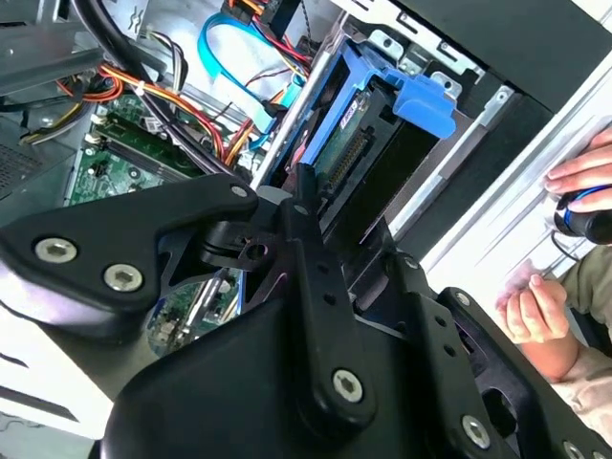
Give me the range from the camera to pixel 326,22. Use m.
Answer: 0.301
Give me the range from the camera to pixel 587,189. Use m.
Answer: 0.346
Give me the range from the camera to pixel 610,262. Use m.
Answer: 0.567
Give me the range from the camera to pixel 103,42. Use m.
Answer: 0.221
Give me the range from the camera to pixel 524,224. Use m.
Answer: 0.400
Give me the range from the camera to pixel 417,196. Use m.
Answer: 0.203
